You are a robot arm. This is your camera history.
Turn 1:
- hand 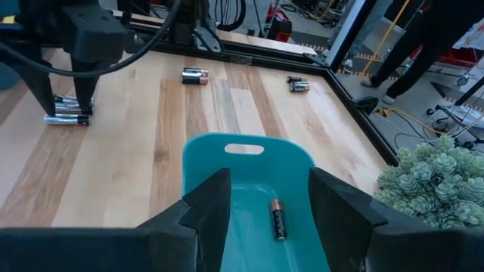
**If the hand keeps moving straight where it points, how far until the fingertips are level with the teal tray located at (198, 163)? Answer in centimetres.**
15.2

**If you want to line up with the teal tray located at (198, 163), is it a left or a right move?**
left

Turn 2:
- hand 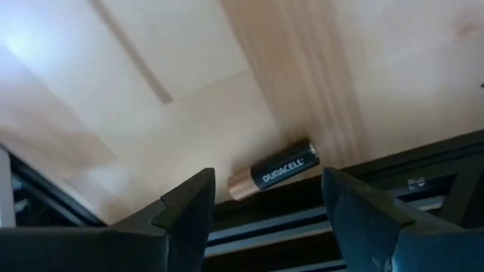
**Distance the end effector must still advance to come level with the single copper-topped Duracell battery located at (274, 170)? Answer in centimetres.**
1.4

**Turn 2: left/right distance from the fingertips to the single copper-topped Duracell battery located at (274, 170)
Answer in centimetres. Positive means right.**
0.4

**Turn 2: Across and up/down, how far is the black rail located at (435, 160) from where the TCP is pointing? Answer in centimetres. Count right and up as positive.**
[8.1, 0.4]

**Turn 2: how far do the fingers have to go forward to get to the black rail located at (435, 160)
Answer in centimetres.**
1.0

